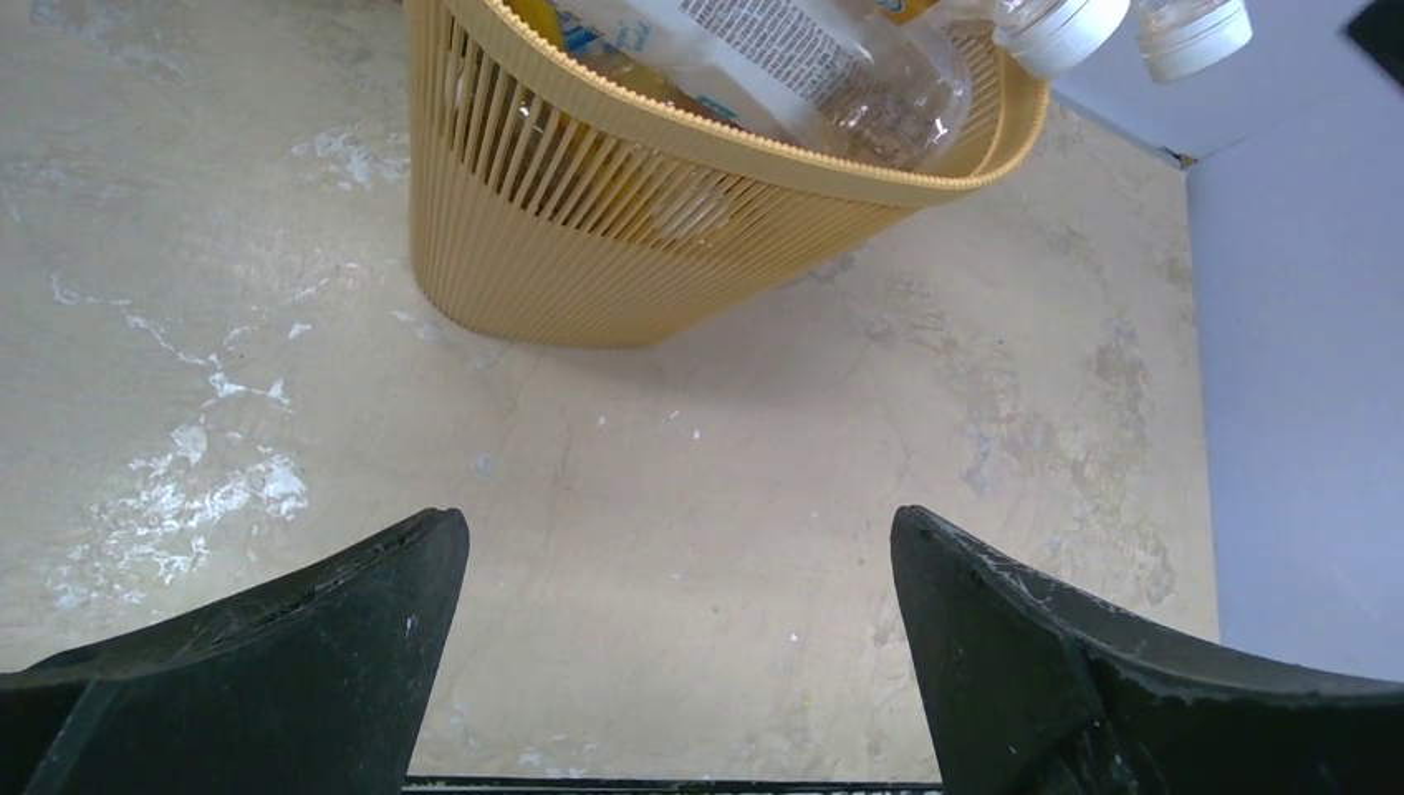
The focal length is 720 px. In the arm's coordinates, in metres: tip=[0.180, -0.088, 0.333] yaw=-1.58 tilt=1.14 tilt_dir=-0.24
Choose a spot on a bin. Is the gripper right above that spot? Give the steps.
Bin: at (611, 214)
Going straight down, the gripper lands at: (461, 558)
Offset right in the image ≈ 0.015 m
Offset up in the image ≈ 0.123 m
Image right, in the arm's axes = (cos(yaw), sin(yaw)) = (cos(-1.58), sin(-1.58)) = (-0.009, -1.000)
Image up, in the arm's axes = (-sin(yaw), cos(yaw)) = (1.000, -0.009)
Move = offset right × image right + offset up × image up = 0.015 × (-0.009, -1.000) + 0.123 × (1.000, -0.009) = (0.123, -0.016) m
Goal = tip + move = (0.180, -0.088) + (0.123, -0.016) = (0.303, -0.104) m
Length of the move = √(0.123² + (-0.016)²) = 0.124 m
Lined up (within 0.02 m)? 0.124 ≥ 0.02, so no
